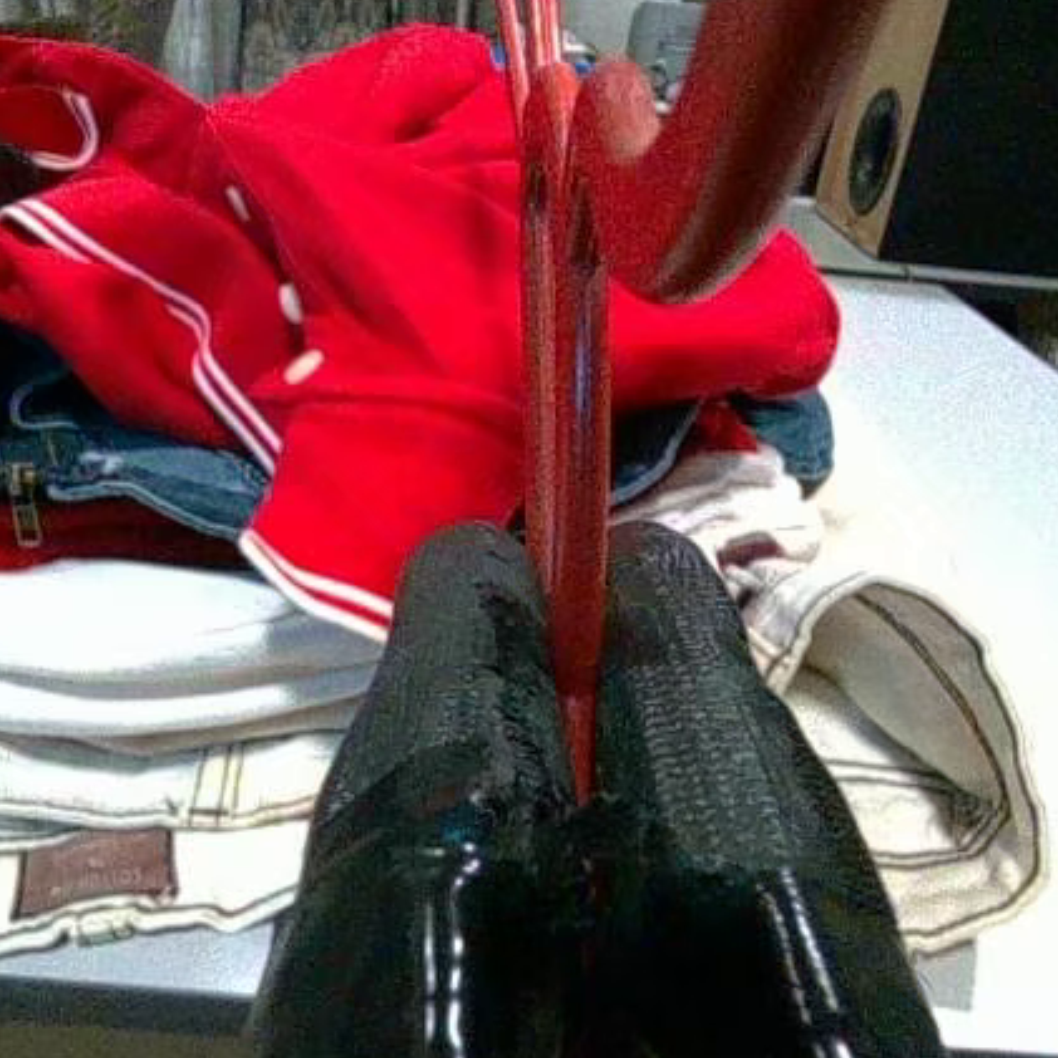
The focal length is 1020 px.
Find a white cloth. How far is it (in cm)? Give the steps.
Pixel: (863, 642)
Opposite edges: (749, 455), (1029, 900)
Apparent span = √((1029 − 749)² + (900 − 455)²) = 526 px
True span ≈ 15.0 cm
Distance from the camera = focal length × true span / apparent span = 1020 × 15.0 / 526 = 29.1 cm
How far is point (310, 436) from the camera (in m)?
0.239
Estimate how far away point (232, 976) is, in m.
0.235
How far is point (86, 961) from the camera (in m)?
0.233
